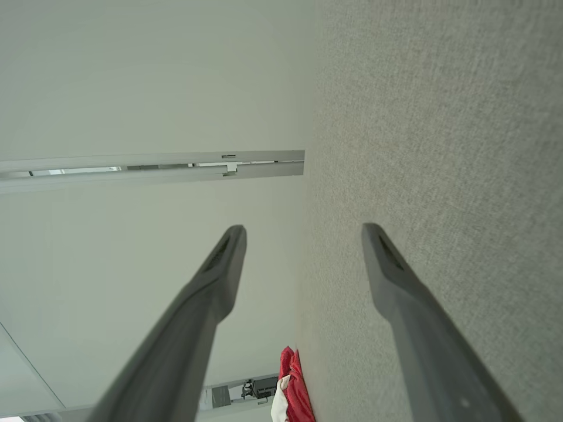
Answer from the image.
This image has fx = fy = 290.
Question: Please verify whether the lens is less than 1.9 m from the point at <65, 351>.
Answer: Yes.

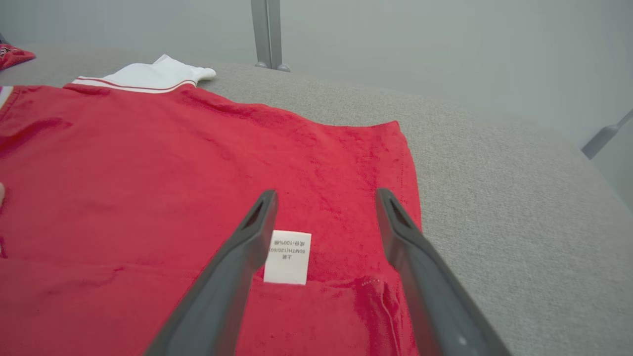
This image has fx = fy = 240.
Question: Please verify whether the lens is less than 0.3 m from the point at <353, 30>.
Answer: No.

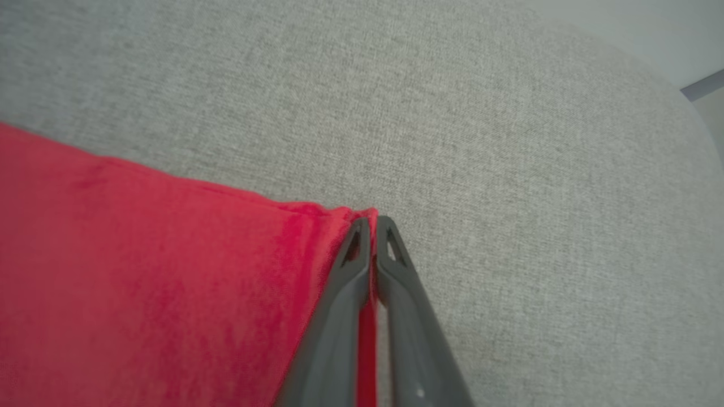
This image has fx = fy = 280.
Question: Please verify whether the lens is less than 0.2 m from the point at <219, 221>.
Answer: Yes.

